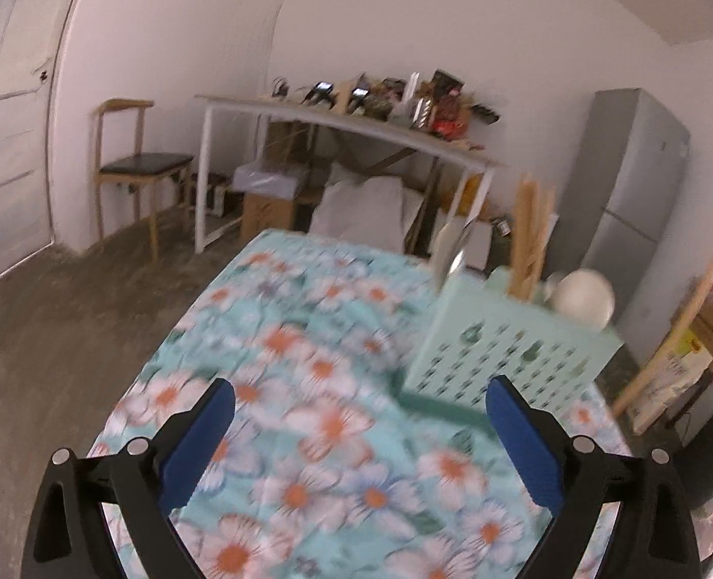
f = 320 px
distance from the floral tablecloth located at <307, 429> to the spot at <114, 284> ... 1.23 m.
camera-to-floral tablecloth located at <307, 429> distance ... 0.23 m.
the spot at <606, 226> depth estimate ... 1.49 m.
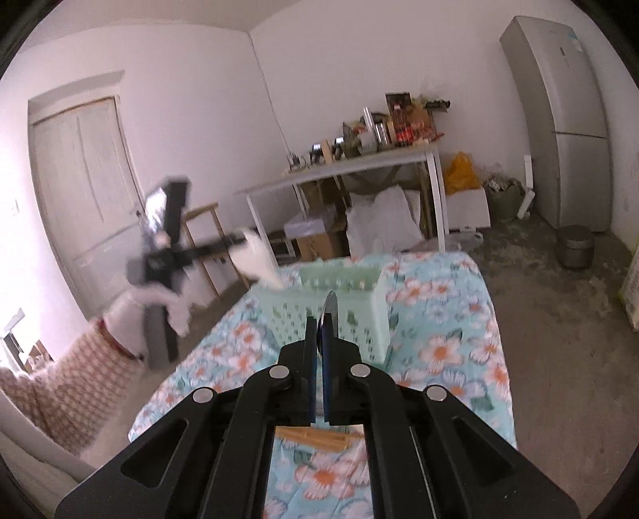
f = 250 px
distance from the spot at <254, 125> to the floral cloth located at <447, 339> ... 2.63 m.
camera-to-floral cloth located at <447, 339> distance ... 0.32 m.
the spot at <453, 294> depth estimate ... 0.40 m.
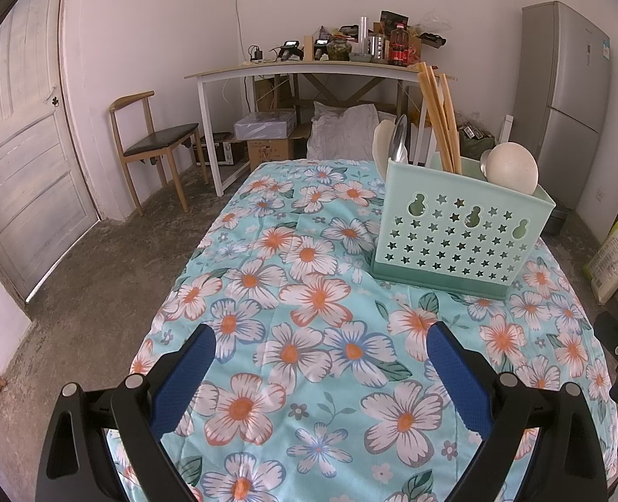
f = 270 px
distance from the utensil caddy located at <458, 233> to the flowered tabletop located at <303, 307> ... 0.18 m.
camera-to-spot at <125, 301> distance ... 0.90 m.
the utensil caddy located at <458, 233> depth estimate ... 0.24 m.
